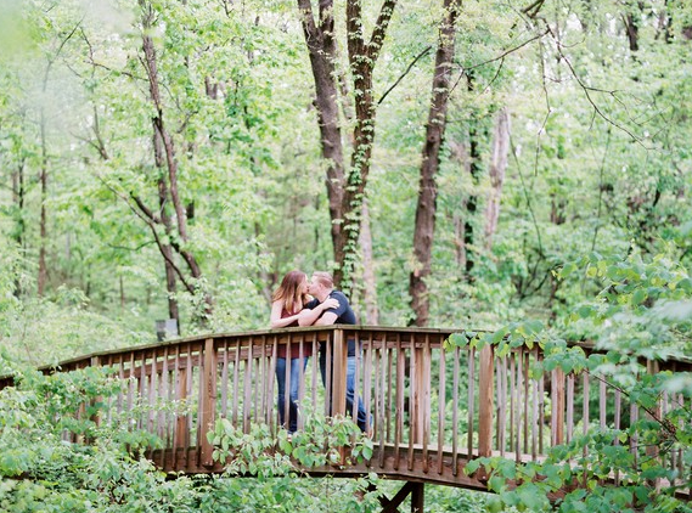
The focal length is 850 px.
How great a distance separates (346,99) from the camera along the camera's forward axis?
47.7ft

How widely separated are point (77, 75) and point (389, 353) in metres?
10.2

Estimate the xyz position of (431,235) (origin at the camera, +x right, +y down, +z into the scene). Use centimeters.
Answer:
(155, -39, 1567)

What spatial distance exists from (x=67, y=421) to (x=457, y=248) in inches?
458

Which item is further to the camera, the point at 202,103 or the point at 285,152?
the point at 285,152

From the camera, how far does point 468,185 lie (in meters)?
16.2

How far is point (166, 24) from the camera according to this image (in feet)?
49.6

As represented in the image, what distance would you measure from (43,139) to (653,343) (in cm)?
1847

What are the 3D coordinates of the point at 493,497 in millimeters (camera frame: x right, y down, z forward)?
(844, 1388, 4920)

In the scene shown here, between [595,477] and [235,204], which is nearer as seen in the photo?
[595,477]

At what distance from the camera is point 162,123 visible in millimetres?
15774

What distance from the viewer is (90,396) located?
28.7ft

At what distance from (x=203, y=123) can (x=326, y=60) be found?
4.67 m

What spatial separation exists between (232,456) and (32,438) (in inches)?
73.7

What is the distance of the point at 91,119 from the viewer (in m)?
19.6

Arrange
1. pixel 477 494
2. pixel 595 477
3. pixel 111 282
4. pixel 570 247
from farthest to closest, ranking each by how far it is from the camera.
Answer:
pixel 111 282 → pixel 570 247 → pixel 477 494 → pixel 595 477

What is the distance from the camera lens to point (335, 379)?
801cm

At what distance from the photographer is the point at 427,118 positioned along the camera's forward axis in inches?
580

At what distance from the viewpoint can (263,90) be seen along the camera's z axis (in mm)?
16985

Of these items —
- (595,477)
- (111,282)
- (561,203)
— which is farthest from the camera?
(111,282)

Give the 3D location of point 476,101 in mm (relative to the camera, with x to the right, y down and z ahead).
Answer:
(2143, -2561, 14221)

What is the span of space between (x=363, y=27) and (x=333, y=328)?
22.7ft

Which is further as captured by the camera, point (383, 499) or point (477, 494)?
point (477, 494)
